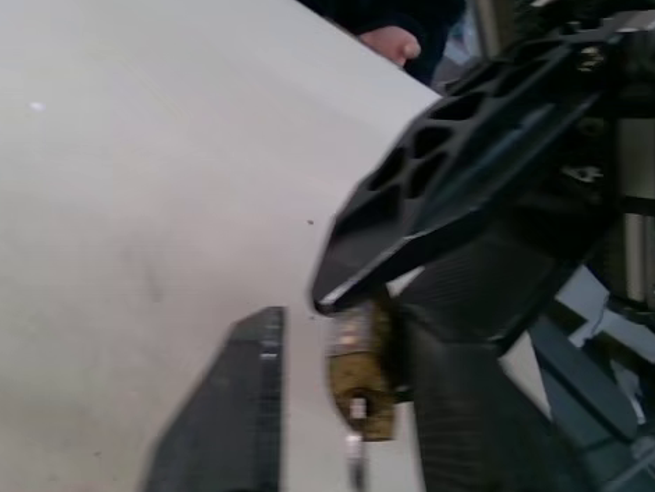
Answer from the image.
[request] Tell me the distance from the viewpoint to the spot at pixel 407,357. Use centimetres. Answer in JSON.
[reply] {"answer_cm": 8.7}
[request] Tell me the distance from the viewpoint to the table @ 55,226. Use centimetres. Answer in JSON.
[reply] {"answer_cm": 17.4}
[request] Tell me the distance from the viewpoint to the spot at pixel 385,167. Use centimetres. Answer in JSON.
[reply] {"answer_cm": 10.6}
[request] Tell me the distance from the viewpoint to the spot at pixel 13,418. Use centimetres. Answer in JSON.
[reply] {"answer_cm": 12.3}
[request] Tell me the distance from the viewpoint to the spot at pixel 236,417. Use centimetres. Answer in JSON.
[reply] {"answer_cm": 6.4}
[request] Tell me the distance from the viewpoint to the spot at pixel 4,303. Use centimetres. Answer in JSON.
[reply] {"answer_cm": 14.4}
